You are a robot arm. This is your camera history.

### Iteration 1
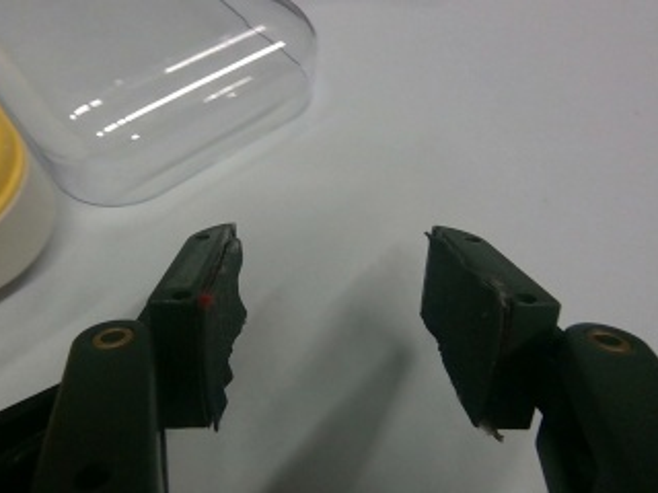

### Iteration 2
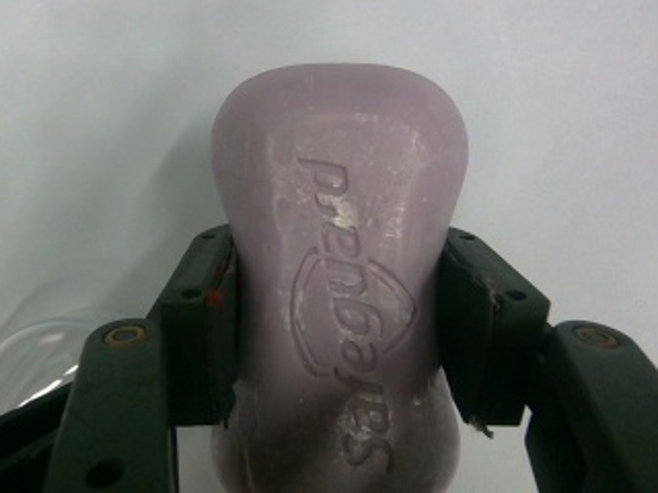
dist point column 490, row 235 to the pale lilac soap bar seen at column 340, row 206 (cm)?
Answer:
7.4 cm
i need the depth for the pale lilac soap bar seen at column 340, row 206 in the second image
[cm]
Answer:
8.0 cm
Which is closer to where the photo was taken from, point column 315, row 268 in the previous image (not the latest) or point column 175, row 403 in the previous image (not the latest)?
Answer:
point column 175, row 403 in the previous image (not the latest)
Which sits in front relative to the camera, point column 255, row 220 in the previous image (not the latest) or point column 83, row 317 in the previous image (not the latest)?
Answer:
point column 83, row 317 in the previous image (not the latest)
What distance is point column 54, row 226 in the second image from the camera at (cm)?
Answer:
12.4 cm
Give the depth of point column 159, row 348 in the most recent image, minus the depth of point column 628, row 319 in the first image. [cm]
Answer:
-6.6 cm
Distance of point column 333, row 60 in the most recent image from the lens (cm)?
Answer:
13.3 cm
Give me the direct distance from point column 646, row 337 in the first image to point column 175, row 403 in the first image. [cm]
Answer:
12.6 cm
